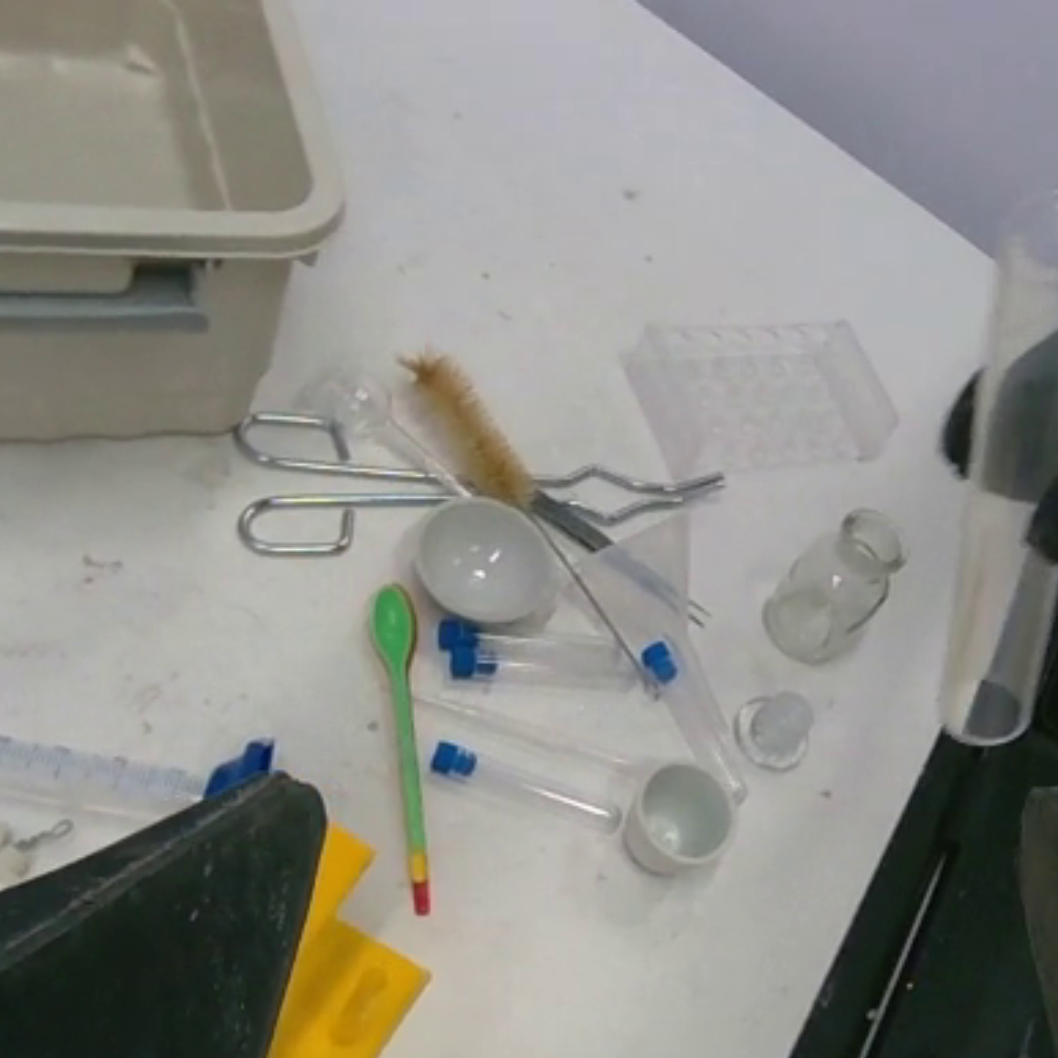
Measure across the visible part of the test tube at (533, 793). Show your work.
Actual size ≈ 8.5 cm
Opposite edges: (434, 755), (618, 827)
Size in pixels = √((618 − 434)² + (827 − 755)²) = 198 px
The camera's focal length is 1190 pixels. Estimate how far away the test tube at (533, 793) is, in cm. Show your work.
Distance = focal length × actual size / size in pixels = 1190 × 8.5 / 198 = 51.1 cm
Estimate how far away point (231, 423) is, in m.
0.526
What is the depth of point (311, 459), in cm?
54.6
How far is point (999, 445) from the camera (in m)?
0.129
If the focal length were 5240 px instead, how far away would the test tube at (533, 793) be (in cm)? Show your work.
Distance = focal length × actual size / size in pixels = 5240 × 8.5 / 198 = 224.9 cm
